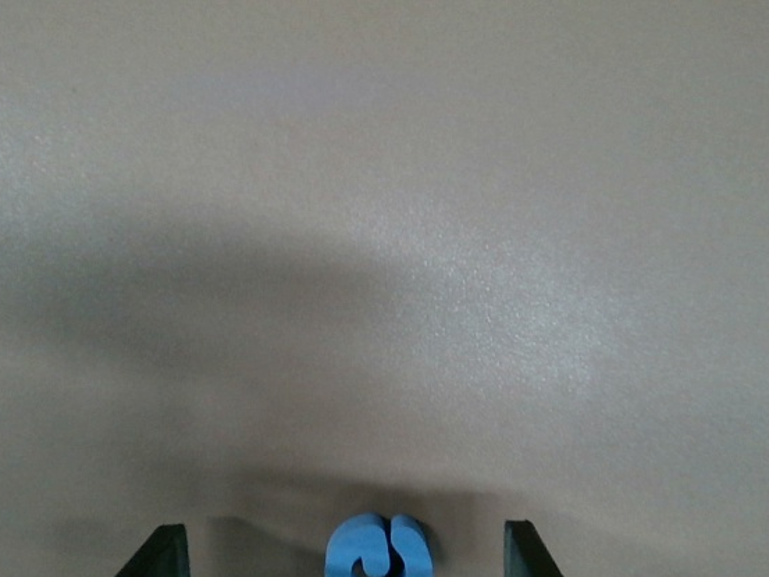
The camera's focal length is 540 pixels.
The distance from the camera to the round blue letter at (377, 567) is 6.1 in.
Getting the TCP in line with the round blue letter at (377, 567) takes 0.4 in right and 0.2 in down.
